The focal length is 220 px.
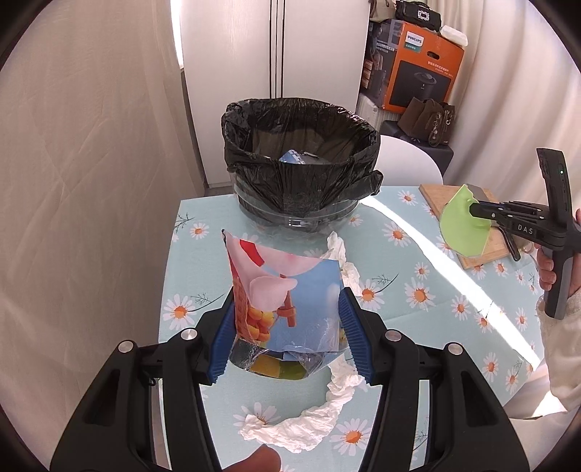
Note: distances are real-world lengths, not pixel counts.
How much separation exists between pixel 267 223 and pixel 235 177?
10.6 centimetres

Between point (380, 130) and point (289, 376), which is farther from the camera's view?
point (380, 130)

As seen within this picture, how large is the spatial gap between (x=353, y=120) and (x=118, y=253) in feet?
2.053

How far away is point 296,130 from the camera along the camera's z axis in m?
0.425

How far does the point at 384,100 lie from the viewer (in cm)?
92.0

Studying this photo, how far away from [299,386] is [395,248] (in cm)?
30.1

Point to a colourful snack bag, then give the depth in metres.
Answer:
[286,294], 0.121 metres

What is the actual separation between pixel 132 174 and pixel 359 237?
0.648 metres

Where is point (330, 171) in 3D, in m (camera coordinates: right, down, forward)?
(0.047, -0.075, 0.250)

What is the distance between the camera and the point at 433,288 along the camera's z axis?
347 mm

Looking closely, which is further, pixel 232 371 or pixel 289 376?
pixel 232 371

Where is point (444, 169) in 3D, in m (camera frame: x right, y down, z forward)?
(0.873, -0.378, 1.007)

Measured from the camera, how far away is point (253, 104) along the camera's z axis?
34.7 centimetres

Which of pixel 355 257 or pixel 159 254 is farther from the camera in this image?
pixel 159 254

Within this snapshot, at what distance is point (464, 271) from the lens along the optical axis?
0.369 metres

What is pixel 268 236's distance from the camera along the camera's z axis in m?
0.406

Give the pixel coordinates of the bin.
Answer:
(301, 159)

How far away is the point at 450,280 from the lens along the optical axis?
1.167 ft

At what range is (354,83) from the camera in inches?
41.66
